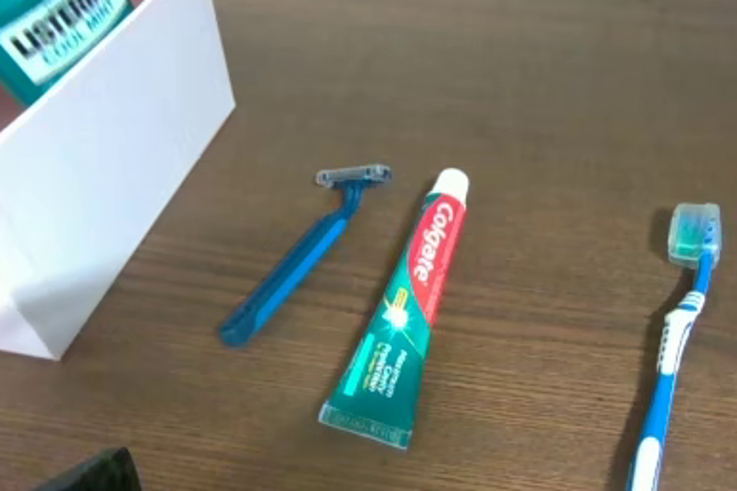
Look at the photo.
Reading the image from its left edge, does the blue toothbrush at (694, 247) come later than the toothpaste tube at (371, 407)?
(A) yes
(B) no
(A) yes

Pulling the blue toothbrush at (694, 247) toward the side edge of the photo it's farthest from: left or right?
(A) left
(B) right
(A) left

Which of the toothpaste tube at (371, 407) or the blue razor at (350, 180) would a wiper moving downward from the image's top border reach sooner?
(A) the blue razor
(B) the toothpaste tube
(A) the blue razor

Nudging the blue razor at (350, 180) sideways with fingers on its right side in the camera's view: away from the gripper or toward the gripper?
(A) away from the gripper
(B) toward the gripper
(A) away from the gripper

